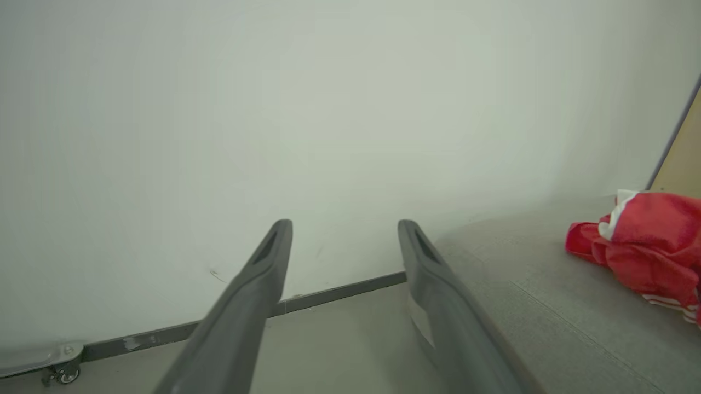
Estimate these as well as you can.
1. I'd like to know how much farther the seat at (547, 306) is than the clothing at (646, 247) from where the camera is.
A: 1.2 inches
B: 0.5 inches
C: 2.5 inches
C
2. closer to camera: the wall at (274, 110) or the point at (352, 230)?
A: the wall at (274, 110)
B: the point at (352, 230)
A
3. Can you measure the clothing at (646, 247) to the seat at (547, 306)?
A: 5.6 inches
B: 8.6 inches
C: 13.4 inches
A
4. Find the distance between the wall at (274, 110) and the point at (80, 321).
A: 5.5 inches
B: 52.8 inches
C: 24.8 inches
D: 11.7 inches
C
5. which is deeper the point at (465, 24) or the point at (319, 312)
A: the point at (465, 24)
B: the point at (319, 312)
B
